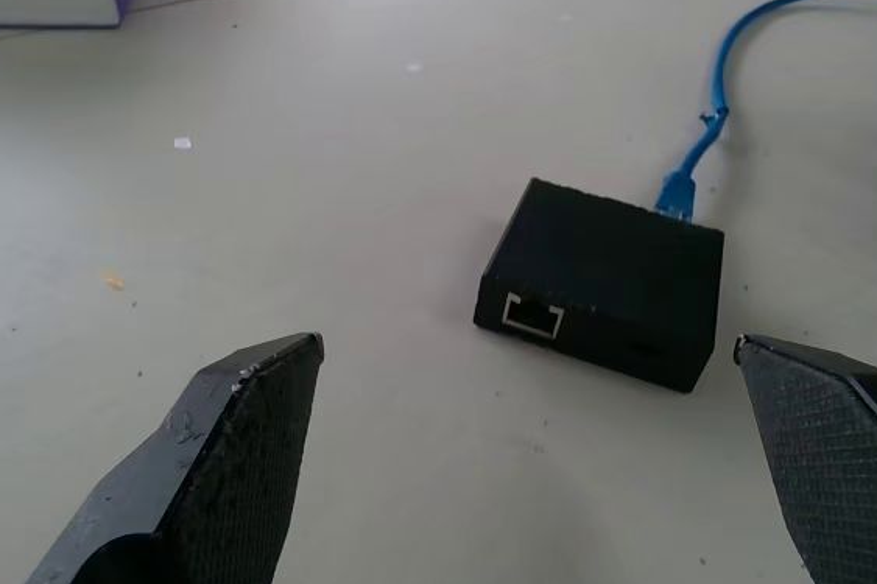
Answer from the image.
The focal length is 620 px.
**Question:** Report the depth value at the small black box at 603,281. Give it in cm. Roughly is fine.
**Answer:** 15

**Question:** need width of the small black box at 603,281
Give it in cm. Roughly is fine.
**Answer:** 5

